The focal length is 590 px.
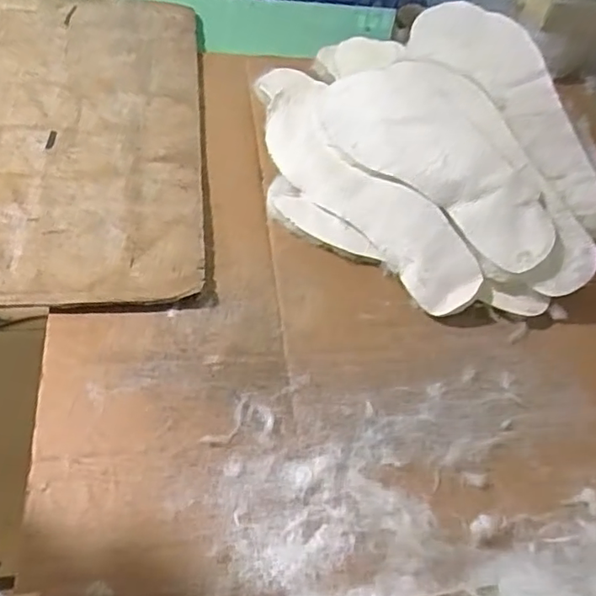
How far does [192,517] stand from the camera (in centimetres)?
39.9

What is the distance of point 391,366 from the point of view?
487 mm

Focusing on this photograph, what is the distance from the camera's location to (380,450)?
0.441 m

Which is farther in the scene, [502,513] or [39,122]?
[39,122]

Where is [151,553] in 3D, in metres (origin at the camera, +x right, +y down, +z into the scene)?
(-0.095, 0.165, 0.382)

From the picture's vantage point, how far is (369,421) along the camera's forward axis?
17.85 inches

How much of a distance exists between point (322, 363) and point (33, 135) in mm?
362

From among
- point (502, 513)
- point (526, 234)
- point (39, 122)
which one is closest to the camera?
point (502, 513)

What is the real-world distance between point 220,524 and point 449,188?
0.339m

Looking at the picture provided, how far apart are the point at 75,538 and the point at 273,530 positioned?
0.129 metres

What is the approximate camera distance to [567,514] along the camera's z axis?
0.427 metres

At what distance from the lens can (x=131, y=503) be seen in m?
0.399

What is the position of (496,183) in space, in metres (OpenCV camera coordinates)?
(0.172, -0.100, 0.514)

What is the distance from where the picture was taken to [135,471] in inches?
16.23

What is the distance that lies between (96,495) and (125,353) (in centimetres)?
11.2

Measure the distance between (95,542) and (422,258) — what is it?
0.337m

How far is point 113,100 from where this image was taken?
626 millimetres

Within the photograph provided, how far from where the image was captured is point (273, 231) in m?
0.561

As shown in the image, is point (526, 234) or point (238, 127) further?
point (238, 127)

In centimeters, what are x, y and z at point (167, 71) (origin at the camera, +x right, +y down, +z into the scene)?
(-14.7, -25.3, 66.4)

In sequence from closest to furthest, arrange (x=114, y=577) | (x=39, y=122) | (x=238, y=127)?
(x=114, y=577), (x=39, y=122), (x=238, y=127)

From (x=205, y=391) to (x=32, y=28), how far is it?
503mm
